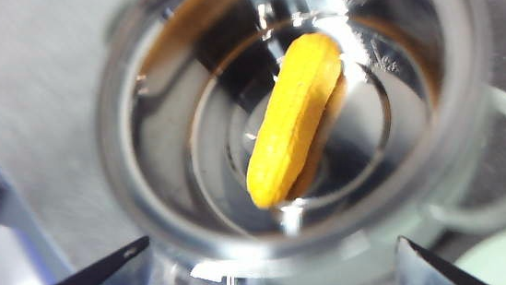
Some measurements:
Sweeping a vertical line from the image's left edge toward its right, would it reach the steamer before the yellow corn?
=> yes
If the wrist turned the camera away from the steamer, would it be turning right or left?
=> right
